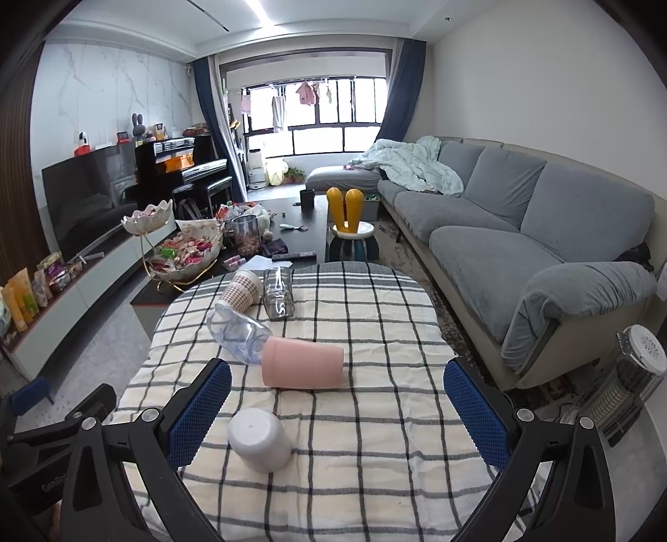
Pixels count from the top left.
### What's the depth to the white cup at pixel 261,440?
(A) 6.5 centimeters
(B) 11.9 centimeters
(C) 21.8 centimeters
(C) 21.8 centimeters

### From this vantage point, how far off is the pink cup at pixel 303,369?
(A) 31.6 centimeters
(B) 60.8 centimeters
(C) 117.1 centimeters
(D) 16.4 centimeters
(A) 31.6 centimeters

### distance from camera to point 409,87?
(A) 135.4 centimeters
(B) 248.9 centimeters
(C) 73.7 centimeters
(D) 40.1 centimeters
(B) 248.9 centimeters

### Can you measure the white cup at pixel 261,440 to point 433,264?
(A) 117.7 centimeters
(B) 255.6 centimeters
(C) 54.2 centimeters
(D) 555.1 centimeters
(A) 117.7 centimeters

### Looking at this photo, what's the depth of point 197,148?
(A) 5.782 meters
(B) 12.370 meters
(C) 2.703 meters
(C) 2.703 meters

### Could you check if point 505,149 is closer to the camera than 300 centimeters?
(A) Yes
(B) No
(A) Yes

